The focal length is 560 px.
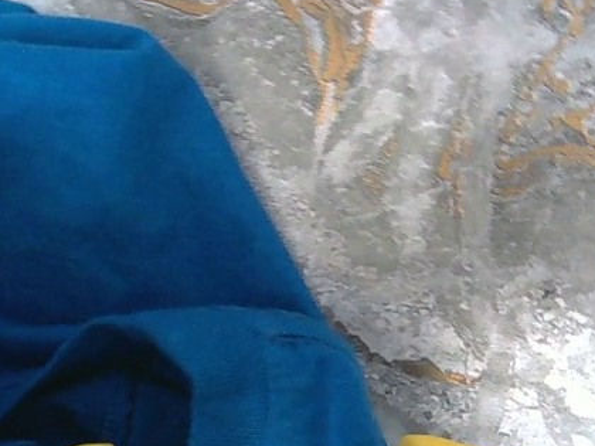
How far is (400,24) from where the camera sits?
0.437ft

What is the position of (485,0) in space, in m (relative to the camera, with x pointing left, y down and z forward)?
(-0.041, -0.049, 0.127)

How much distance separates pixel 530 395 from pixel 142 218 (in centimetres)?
10.1

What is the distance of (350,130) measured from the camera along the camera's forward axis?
5.44 inches

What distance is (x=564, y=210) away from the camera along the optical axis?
4.91 inches

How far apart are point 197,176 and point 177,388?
5.4 centimetres

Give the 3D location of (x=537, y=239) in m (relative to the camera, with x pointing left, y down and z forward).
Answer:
(-0.053, 0.004, 0.127)

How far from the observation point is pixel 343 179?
0.457ft

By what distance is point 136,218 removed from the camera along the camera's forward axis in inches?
5.30

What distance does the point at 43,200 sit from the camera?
0.129 m

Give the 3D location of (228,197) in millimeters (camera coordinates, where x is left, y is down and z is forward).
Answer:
(18, -6, 140)

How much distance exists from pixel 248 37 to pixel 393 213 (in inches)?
2.30

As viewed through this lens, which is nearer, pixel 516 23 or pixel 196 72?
pixel 516 23

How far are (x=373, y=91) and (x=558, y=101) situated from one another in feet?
0.131

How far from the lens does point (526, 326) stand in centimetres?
12.8

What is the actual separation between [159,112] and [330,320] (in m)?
0.068

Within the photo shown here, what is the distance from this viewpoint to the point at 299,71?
141 millimetres

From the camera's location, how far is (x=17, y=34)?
0.422 feet

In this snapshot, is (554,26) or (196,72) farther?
(196,72)

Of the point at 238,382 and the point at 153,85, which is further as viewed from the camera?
the point at 153,85
